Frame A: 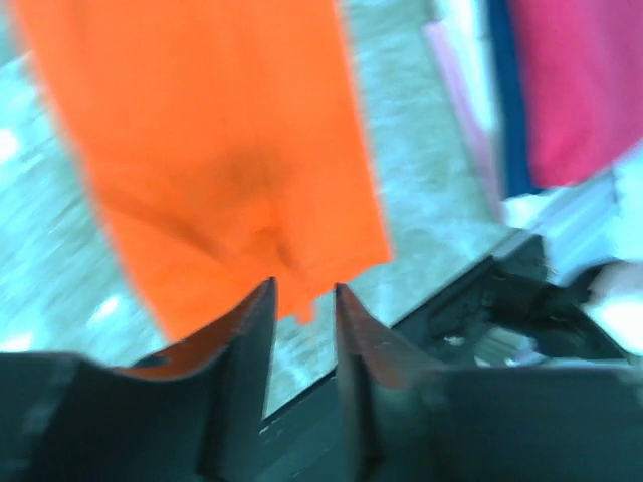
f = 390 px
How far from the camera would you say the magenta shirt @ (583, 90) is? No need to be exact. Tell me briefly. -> Close to 30 cm.
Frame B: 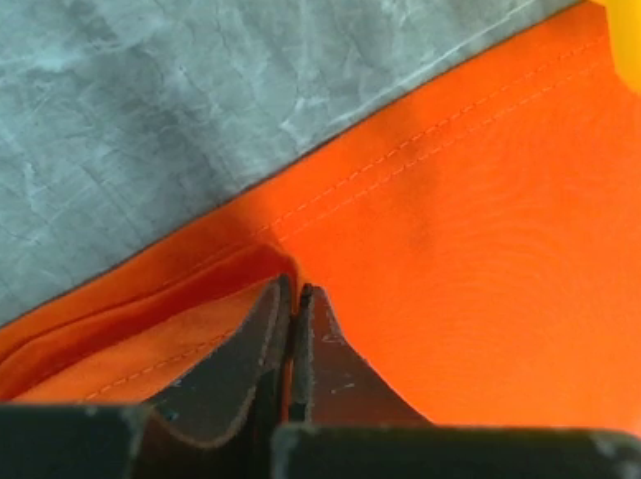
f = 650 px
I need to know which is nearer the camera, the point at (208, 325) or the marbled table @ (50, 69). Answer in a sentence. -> The marbled table @ (50, 69) is nearer the lens.
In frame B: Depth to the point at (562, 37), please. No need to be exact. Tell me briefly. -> 17 cm.
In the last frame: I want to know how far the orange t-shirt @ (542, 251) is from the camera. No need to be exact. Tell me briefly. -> About 21 cm from the camera.
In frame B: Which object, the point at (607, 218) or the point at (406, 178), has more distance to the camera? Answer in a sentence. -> The point at (607, 218) lies farther out.
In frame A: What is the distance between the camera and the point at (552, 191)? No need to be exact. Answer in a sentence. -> The point at (552, 191) sits about 39 cm away.
